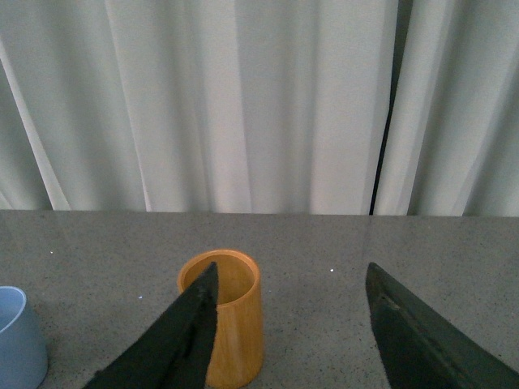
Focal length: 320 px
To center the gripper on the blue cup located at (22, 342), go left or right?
left
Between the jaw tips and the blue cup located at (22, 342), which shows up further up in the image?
the jaw tips
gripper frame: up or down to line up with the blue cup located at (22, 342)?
down
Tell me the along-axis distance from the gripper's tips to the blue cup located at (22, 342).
12.1cm
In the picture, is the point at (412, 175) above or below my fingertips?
above
